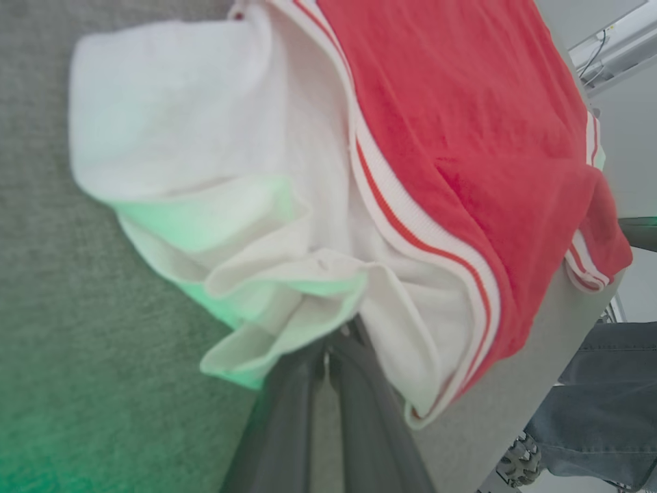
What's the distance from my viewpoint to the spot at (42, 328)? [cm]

Approx. 6.7 cm

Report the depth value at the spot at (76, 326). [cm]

Approx. 7.1 cm

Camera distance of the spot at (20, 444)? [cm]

Approx. 6.3 cm

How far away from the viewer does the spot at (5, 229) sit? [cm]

Approx. 6.5 cm

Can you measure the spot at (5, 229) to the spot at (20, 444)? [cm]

Approx. 4.3 cm

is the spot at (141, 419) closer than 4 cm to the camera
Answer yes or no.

No

